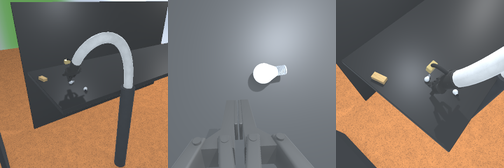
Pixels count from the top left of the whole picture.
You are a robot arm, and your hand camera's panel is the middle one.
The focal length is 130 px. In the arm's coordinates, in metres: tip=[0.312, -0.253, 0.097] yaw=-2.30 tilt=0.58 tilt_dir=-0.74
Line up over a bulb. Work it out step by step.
Bulb: pixel (268, 72)
Going straight down, the gripper lands at: (237, 106)
Gap right in the image ~ 0.036 m
Gap up in the image ~ 0.035 m
Image right, in the arm's axes = (cos(yaw), sin(yaw)) = (cos(-2.30), sin(-2.30)) = (-0.666, -0.746)
Image up, in the arm's axes = (-sin(yaw), cos(yaw)) = (0.746, -0.666)
Move = gap right * image right + gap up * image up = 0.036 * (-0.666, -0.746) + 0.035 * (0.746, -0.666) = (0.002, -0.050) m
New position = tip + move = (0.312, -0.253) + (0.002, -0.050) = (0.314, -0.303) m
Distance to move = sqrt(0.002**2 + (-0.050)**2) = 0.050 m
Lined up before the move (within 0.02 m)? 0.050 >= 0.02, so no
